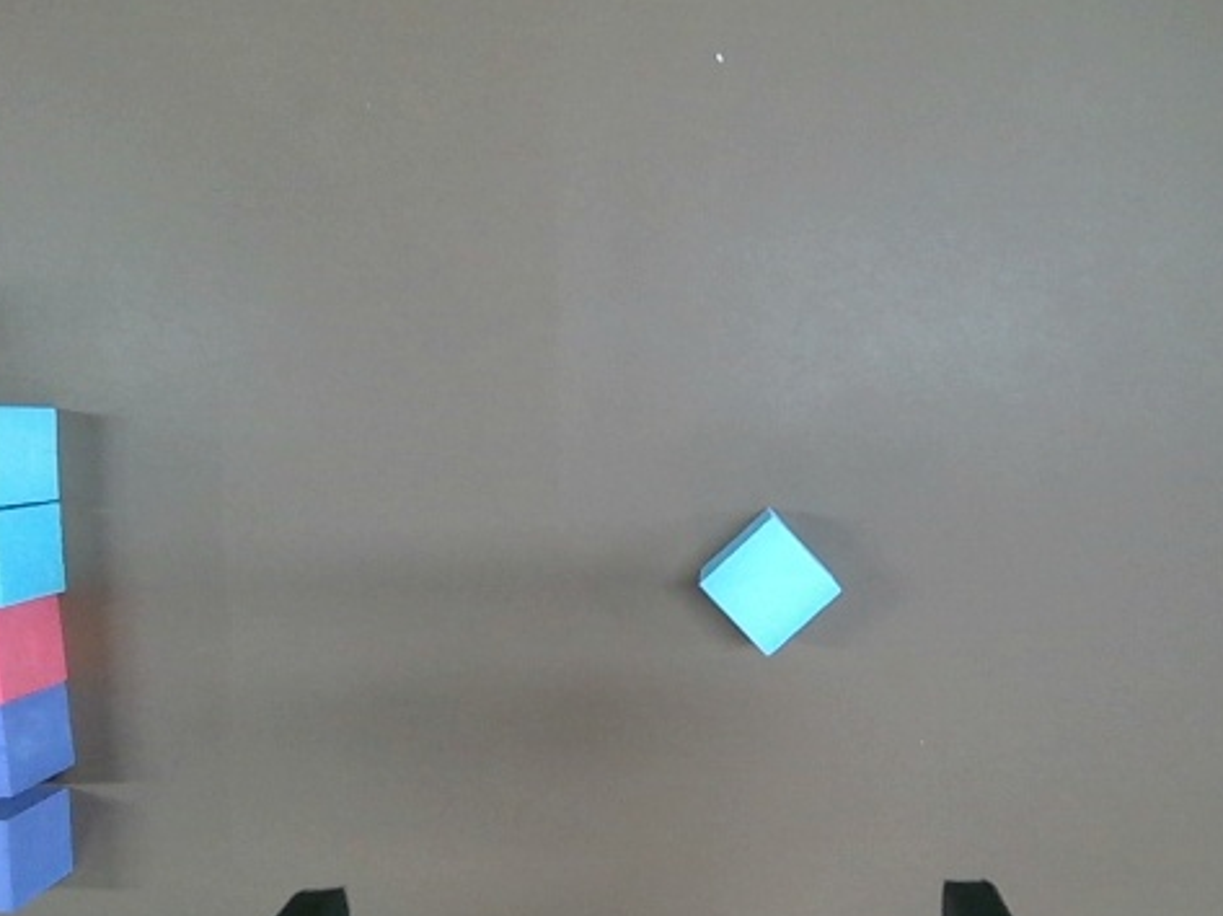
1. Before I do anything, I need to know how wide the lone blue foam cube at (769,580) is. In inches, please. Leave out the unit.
2.5
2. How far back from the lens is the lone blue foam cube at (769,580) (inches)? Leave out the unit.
23.3
